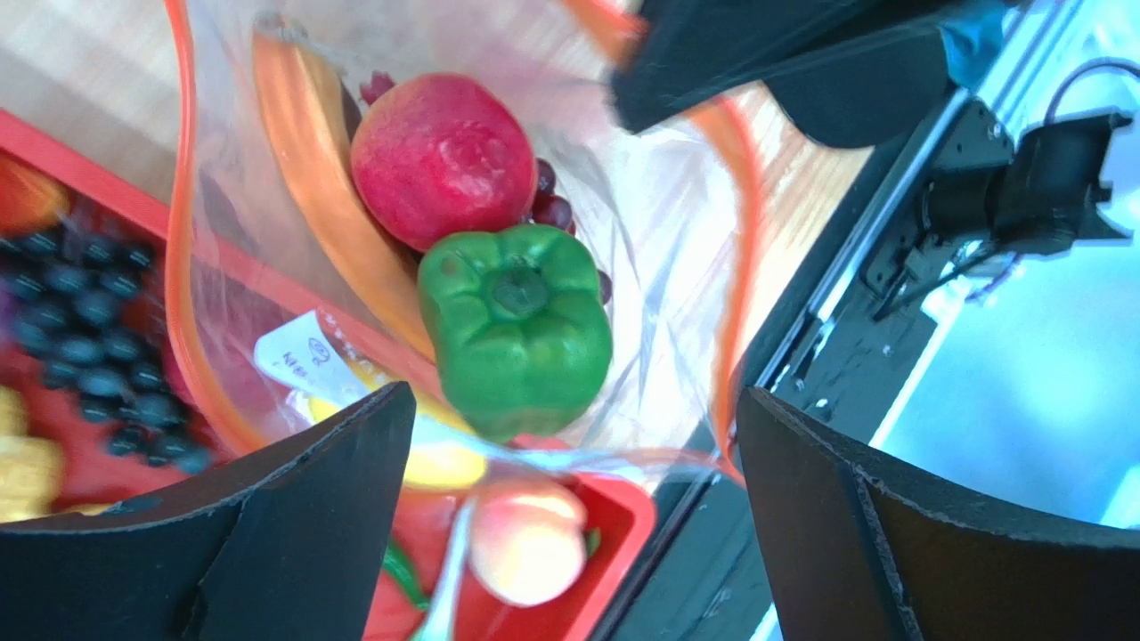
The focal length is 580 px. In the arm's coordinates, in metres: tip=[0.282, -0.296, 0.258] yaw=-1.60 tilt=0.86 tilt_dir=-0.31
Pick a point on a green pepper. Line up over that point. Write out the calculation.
Green pepper: pixel (515, 328)
Spot straight below the gripper: (529, 372)
Error right in the picture ≈ -0.004 m
Error up in the picture ≈ 0.015 m
Picture right, in the arm's axes = (cos(yaw), sin(yaw)) = (cos(-1.60), sin(-1.60)) = (-0.029, -1.000)
Picture up, in the arm's axes = (-sin(yaw), cos(yaw)) = (1.000, -0.029)
Move = error right · picture right + error up · picture up = -0.004 · (-0.029, -1.000) + 0.015 · (1.000, -0.029) = (0.015, 0.004) m
New position = tip + move = (0.282, -0.296) + (0.015, 0.004) = (0.297, -0.292) m
Distance to move = √(0.015² + 0.004²) = 0.016 m
Lined up before moving (within 0.02 m)? 0.016 < 0.02, so yes
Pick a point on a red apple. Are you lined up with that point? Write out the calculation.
Red apple: pixel (441, 160)
Spot straight below the gripper: (529, 372)
Error right in the picture ≈ -0.028 m
Error up in the picture ≈ 0.075 m
Picture right, in the arm's axes = (cos(yaw), sin(yaw)) = (cos(-1.60), sin(-1.60)) = (-0.029, -1.000)
Picture up, in the arm's axes = (-sin(yaw), cos(yaw)) = (1.000, -0.029)
Move = error right · picture right + error up · picture up = -0.028 · (-0.029, -1.000) + 0.075 · (1.000, -0.029) = (0.076, 0.026) m
New position = tip + move = (0.282, -0.296) + (0.076, 0.026) = (0.358, -0.270) m
Distance to move = √(0.076² + 0.026²) = 0.080 m
Lined up (within 0.02 m)? 0.080 ≥ 0.02, so no
